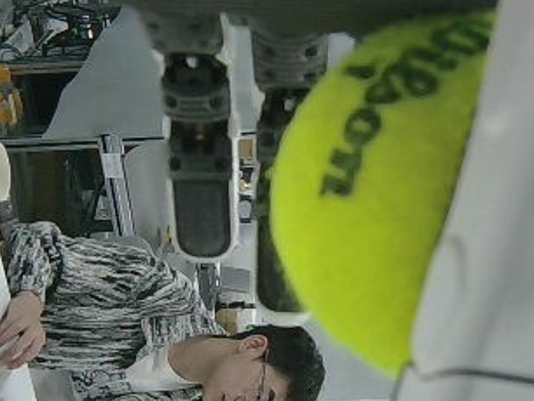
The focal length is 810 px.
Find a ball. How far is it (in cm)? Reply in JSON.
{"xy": [372, 147], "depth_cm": 10.8}
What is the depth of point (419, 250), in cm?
11.0
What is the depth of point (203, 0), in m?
0.11
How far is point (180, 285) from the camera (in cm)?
181.1
